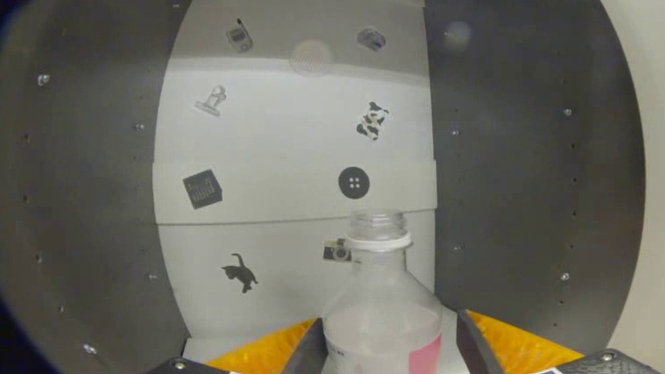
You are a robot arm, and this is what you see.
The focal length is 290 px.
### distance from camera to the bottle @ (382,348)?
115 mm

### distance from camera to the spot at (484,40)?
262 mm

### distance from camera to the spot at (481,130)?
290 mm

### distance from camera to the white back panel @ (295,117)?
336 mm

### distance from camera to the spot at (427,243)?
384 mm

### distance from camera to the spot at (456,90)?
326 mm

